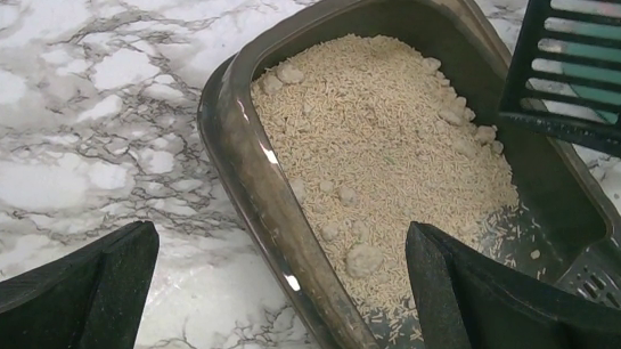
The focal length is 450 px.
the litter box near (568,221) lateral offset from the gripper axis: right by 24.0cm
the black slotted plastic scoop near (583,80) lateral offset from the gripper axis: right by 16.6cm
the black slotted plastic scoop near (583,80) axial distance ahead of gripper: 11.9cm
